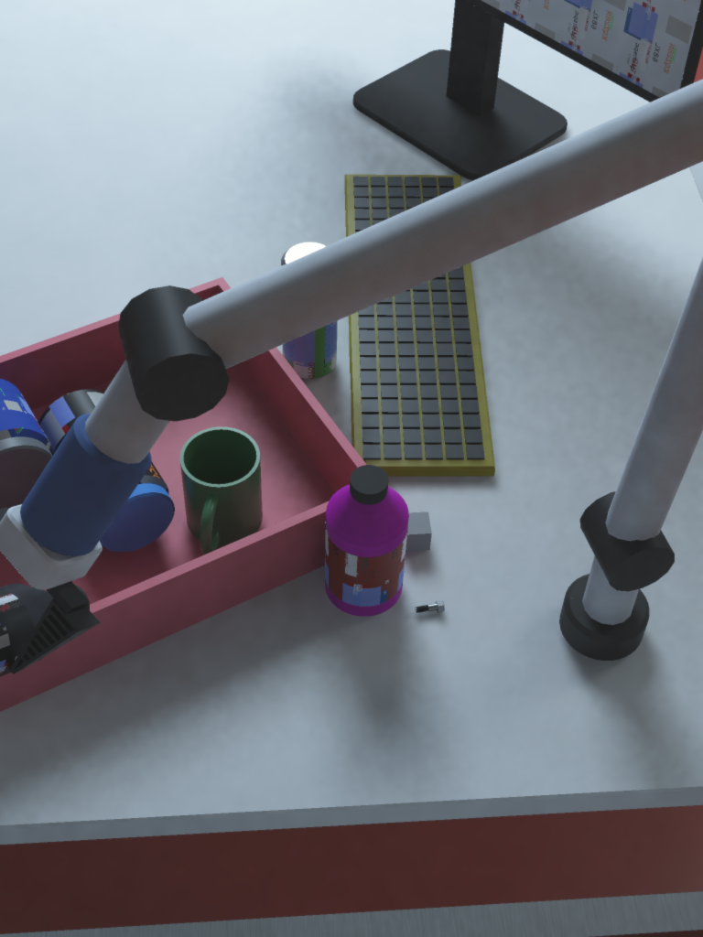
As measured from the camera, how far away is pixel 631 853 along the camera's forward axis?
1.813 metres

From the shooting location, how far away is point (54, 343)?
4.010ft

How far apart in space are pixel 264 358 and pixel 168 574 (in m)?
0.270

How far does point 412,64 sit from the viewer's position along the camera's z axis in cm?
164.7

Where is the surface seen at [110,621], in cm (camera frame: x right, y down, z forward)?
(-19.0, 12.1, 105.2)

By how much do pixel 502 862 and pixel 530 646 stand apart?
790mm

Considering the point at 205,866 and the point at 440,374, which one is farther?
the point at 205,866

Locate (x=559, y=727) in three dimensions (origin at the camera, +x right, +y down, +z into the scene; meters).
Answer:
(0.165, 0.206, 1.061)

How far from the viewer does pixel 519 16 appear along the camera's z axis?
56.52 inches

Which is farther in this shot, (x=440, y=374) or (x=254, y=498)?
(x=440, y=374)

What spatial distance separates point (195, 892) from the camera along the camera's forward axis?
1.762 m

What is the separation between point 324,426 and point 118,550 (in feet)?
0.679

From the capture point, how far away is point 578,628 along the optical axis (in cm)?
108.6

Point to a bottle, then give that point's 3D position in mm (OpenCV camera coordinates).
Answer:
(365, 543), at (11, 59, 1051)

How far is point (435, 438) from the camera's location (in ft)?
4.055

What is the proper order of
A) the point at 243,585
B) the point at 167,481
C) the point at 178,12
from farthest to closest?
the point at 178,12 → the point at 167,481 → the point at 243,585

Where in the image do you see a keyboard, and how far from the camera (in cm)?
[416,354], 131.1 cm

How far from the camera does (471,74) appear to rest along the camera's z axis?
155.1cm

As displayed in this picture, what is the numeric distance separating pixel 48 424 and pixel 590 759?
54.0 cm
